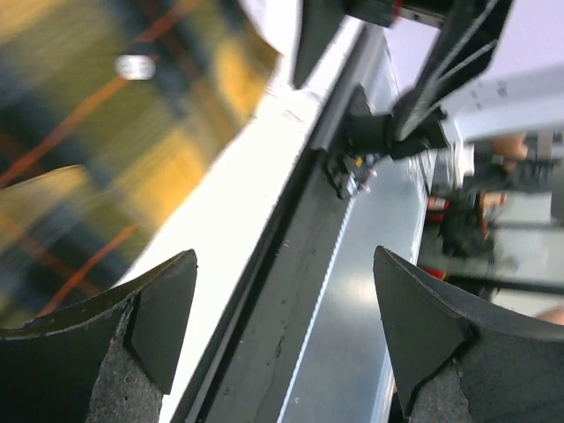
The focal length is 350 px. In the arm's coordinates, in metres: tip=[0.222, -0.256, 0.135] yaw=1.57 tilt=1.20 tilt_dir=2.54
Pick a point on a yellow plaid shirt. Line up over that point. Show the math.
Yellow plaid shirt: at (104, 152)
Going straight down, the gripper lands at: (135, 244)
Gap right in the picture ≈ -0.022 m
Gap up in the picture ≈ 0.053 m
Picture right, in the arm's axes = (cos(yaw), sin(yaw)) = (cos(1.57), sin(1.57)) = (0.001, 1.000)
Picture up, in the arm's axes = (-sin(yaw), cos(yaw)) = (-1.000, 0.001)
Move = gap right · picture right + gap up · picture up = -0.022 · (0.001, 1.000) + 0.053 · (-1.000, 0.001) = (-0.053, -0.022) m
Goal = tip + move = (0.222, -0.256) + (-0.053, -0.022) = (0.169, -0.278) m
Length of the move = √((-0.053)² + (-0.022)²) = 0.057 m
Lined up before the move (within 0.02 m)? 0.057 ≥ 0.02, so no
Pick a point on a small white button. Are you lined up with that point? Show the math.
Small white button: at (134, 68)
Going straight down, the gripper lands at: (135, 244)
Gap right in the picture ≈ -0.014 m
Gap up in the picture ≈ 0.099 m
Picture right, in the arm's axes = (cos(yaw), sin(yaw)) = (cos(1.57), sin(1.57)) = (0.001, 1.000)
Picture up, in the arm's axes = (-sin(yaw), cos(yaw)) = (-1.000, 0.001)
Move = gap right · picture right + gap up · picture up = -0.014 · (0.001, 1.000) + 0.099 · (-1.000, 0.001) = (-0.099, -0.014) m
Goal = tip + move = (0.222, -0.256) + (-0.099, -0.014) = (0.123, -0.270) m
Length of the move = √((-0.099)² + (-0.014)²) = 0.100 m
Lined up (within 0.02 m)? 0.100 ≥ 0.02, so no
